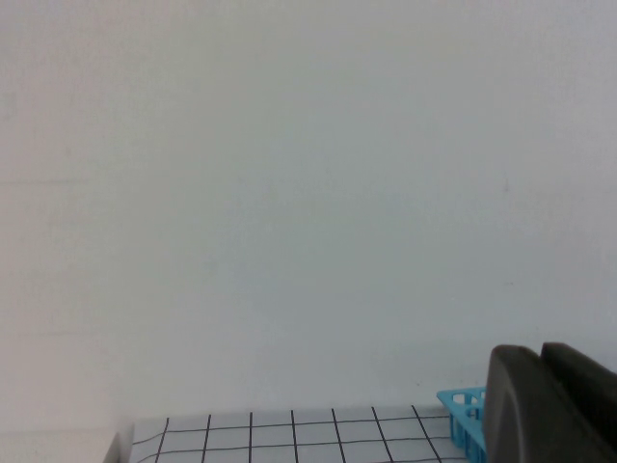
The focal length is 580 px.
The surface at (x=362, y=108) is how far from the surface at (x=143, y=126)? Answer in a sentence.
In the real scene, the surface at (x=143, y=126) and the surface at (x=362, y=108) are separated by 8.7 inches, point to point.
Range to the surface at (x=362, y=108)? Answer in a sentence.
The camera is separated from the surface at (x=362, y=108) by 23.8 inches.
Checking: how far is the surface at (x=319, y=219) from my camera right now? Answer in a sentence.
The surface at (x=319, y=219) is at a depth of 24.7 inches.
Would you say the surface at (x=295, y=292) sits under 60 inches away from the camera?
yep
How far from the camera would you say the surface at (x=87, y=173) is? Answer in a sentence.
From where the picture was taken, the surface at (x=87, y=173) is about 23.2 inches away.
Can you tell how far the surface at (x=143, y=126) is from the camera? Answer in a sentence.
Relative to the camera, the surface at (x=143, y=126) sits at a depth of 23.1 inches.
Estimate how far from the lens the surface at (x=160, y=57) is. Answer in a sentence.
The distance between the lens and the surface at (x=160, y=57) is 22.6 inches.
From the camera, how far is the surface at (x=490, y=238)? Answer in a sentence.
Relative to the camera, the surface at (x=490, y=238) sits at a depth of 25.7 inches.
